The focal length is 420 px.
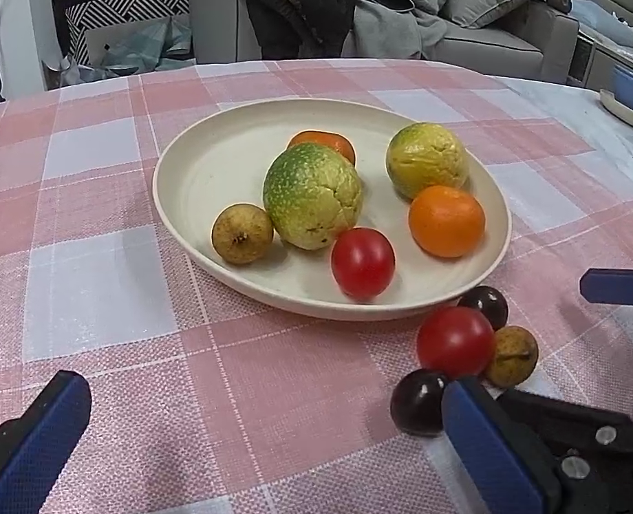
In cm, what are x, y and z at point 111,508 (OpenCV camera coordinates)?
(-6.6, 8.5, 11.1)

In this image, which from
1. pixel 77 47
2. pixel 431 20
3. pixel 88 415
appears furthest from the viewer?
pixel 77 47

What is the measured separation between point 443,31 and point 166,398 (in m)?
1.254

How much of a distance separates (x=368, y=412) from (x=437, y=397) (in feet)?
0.094

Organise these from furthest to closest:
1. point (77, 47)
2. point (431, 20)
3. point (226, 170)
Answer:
point (77, 47) → point (431, 20) → point (226, 170)

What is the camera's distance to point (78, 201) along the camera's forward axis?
0.224 meters

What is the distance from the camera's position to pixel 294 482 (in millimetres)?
130

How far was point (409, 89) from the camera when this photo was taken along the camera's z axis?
1.351ft

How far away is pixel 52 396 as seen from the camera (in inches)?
3.35

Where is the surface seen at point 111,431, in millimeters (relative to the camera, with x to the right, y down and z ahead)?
(-73, 64, 132)

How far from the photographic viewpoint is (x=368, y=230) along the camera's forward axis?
183mm

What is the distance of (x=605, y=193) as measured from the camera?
310 mm

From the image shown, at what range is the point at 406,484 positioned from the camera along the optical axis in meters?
0.133

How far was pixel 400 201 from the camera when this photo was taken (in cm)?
24.9

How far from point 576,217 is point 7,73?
4.134 ft

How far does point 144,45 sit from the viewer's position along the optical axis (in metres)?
1.335

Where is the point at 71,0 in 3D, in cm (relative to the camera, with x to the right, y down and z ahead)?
(-85.2, -93.6, 112.8)

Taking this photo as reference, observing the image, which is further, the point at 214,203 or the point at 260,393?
the point at 214,203

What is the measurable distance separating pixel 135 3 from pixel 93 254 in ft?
5.028

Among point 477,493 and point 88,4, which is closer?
point 477,493

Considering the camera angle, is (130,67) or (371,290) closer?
(371,290)

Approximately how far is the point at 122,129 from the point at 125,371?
0.718 ft

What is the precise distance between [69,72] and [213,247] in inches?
45.06
